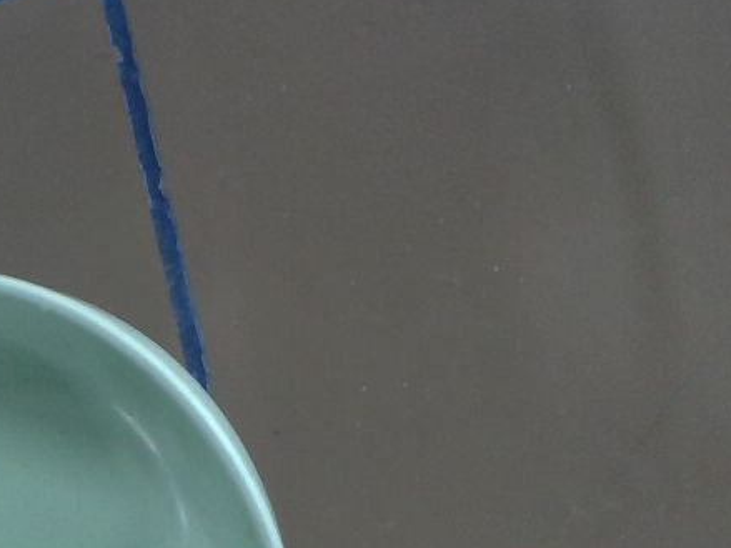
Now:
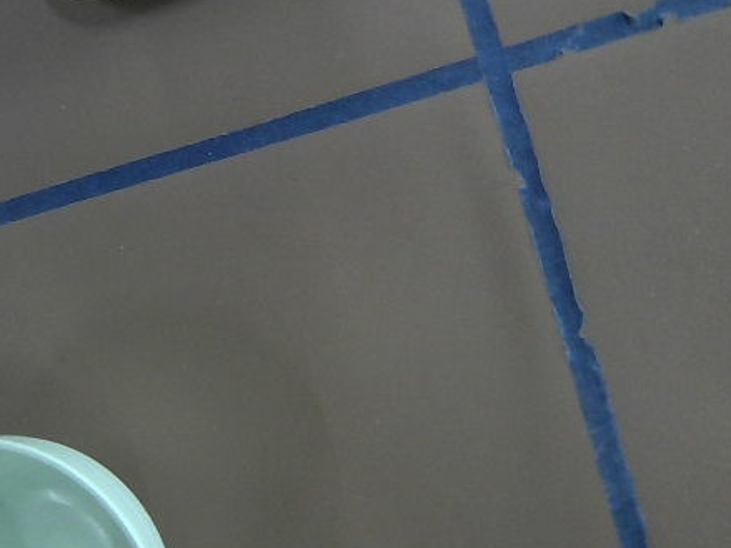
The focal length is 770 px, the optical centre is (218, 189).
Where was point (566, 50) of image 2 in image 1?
out of view
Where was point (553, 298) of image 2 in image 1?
[140, 156]
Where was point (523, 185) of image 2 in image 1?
[120, 59]
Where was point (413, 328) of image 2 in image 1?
[37, 182]
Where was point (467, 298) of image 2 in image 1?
[76, 157]
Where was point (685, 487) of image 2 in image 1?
[231, 313]
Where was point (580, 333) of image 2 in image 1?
[159, 186]
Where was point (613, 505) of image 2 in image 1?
[179, 328]
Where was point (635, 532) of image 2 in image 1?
[194, 350]
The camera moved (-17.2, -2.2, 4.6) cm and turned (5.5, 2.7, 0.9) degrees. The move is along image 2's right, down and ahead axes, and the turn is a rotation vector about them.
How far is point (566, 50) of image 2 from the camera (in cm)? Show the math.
Same point in image 1: out of view, so can't triangulate
Estimated depth ~ 28.5 cm
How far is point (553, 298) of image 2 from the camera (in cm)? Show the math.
Same point in image 1: (140, 156)
Lens distortion: small
Corrected for the turn = (140, 156) rotated by (-5.5, -2.7, -0.9) degrees = (103, 232)
Parallax in x = 103 - 553 = -450 px
Pixels from centre = 103 - 218 = -115 px
Depth = (focal length * move right - pixels from centre * move ahead) / parallax = (770 * (-17.2) - (-115) * 4.6) / (-450) = (-13244 - (-529)) / (-450) = -12715 / (-450) = 28.3 cm
